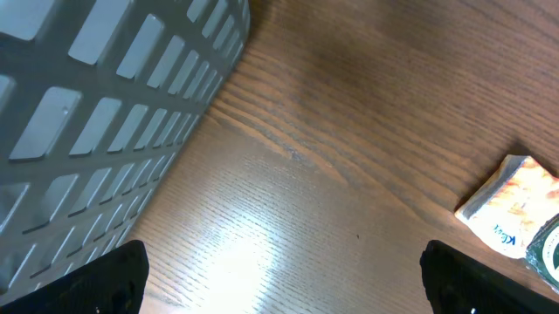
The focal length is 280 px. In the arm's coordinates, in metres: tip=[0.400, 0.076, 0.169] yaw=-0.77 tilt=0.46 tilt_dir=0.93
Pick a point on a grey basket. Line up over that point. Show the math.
Grey basket: pixel (117, 64)
Where the gripper would land: (291, 192)
Gap right in the picture ≈ -0.068 m
Gap up in the picture ≈ 0.070 m
Picture right, in the arm's axes = (cos(yaw), sin(yaw)) = (cos(-0.77), sin(-0.77)) = (0.718, -0.696)
Picture up, in the arm's axes = (-sin(yaw), cos(yaw)) = (0.696, 0.718)
Move = gap right × picture right + gap up × picture up = -0.068 × (0.718, -0.696) + 0.070 × (0.696, 0.718) = (0.000, 0.098) m
Goal = tip + move = (0.400, 0.076) + (0.000, 0.098) = (0.400, 0.174) m
Length of the move = √(0.000² + 0.098²) = 0.098 m
Lined up to begin with (within 0.02 m)? 0.098 ≥ 0.02, so no
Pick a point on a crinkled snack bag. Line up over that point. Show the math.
Crinkled snack bag: pixel (513, 205)
Where the gripper would land: (291, 192)
Gap right in the picture ≈ 0.185 m
Gap up in the picture ≈ -0.004 m
Picture right, in the arm's axes = (cos(yaw), sin(yaw)) = (cos(-0.77), sin(-0.77)) = (0.718, -0.696)
Picture up, in the arm's axes = (-sin(yaw), cos(yaw)) = (0.696, 0.718)
Move = gap right × picture right + gap up × picture up = 0.185 × (0.718, -0.696) + (-0.004) × (0.696, 0.718) = (0.130, -0.132) m
Goal = tip + move = (0.400, 0.076) + (0.130, -0.132) = (0.530, -0.056) m
Length of the move = √(0.130² + (-0.132)²) = 0.185 m
Lined up to begin with (within 0.02 m)? 0.185 ≥ 0.02, so no
